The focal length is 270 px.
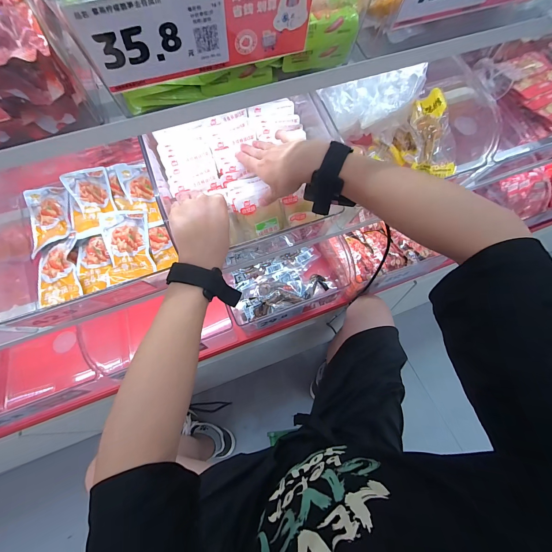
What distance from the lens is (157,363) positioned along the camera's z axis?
25.7 cm

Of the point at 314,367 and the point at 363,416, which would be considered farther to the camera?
the point at 314,367

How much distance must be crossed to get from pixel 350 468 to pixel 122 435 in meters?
0.240

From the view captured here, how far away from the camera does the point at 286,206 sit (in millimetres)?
425

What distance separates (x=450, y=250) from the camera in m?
0.279

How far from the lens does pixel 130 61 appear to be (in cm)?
20.3

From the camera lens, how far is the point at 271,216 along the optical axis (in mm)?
434

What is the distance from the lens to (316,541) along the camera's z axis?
22.6 cm

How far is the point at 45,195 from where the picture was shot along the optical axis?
47.1cm

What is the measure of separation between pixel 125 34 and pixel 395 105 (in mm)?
346

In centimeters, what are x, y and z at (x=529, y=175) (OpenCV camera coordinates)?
(59.4, -23.7, 63.4)

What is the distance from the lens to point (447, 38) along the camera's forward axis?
29.2 centimetres

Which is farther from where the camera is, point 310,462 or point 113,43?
point 310,462

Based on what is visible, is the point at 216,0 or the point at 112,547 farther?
the point at 112,547

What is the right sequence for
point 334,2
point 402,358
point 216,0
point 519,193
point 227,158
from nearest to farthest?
point 216,0 < point 334,2 < point 227,158 < point 402,358 < point 519,193

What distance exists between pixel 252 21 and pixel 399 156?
389 mm

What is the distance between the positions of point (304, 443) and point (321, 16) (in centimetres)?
57.8

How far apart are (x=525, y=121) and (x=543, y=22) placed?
0.326 metres

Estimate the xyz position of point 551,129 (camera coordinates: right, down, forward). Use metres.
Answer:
(0.543, -0.290, 0.533)

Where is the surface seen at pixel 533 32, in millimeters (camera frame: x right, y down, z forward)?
(310, -293, 325)

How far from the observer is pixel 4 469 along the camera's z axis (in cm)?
112.5

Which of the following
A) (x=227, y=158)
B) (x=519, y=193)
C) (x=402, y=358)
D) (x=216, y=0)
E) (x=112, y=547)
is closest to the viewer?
(x=216, y=0)

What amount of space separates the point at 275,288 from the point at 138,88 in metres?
0.425
